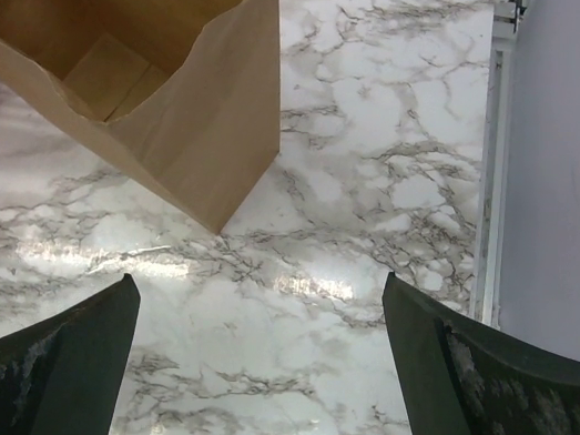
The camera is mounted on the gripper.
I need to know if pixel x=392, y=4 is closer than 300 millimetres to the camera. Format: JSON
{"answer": false}
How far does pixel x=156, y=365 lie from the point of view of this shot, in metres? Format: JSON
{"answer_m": 0.444}
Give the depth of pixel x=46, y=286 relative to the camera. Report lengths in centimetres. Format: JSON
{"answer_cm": 45.7}
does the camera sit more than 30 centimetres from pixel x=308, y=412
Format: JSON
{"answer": true}
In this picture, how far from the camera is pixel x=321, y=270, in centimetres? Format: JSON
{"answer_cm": 47.0}
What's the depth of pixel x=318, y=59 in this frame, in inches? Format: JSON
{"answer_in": 20.6}
